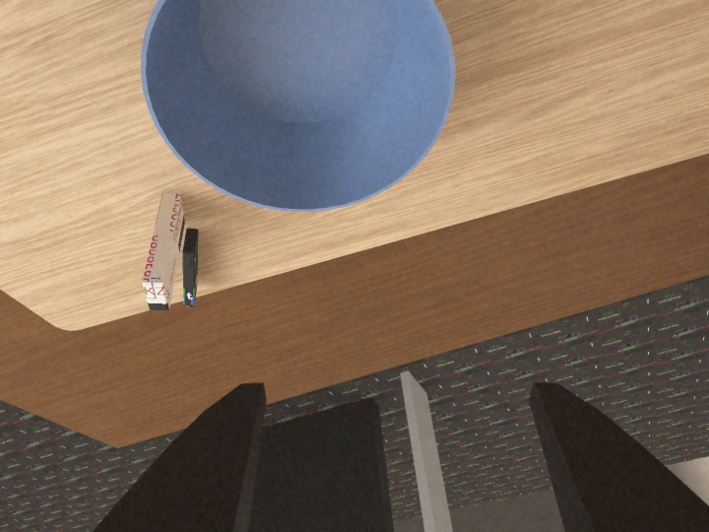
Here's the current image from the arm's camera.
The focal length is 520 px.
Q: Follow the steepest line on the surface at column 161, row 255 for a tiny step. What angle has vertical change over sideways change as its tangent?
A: ~90 degrees
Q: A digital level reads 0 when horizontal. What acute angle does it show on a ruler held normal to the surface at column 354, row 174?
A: ~8 degrees
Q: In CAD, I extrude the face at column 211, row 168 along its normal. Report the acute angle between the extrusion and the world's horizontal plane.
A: ~3 degrees
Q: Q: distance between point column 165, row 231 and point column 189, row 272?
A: ~4.4 cm
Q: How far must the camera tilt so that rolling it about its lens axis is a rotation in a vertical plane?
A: ~40 degrees
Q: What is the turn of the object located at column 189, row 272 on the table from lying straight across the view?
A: ~77 degrees
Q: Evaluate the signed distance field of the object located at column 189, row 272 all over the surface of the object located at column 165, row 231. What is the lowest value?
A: ~0.4 cm
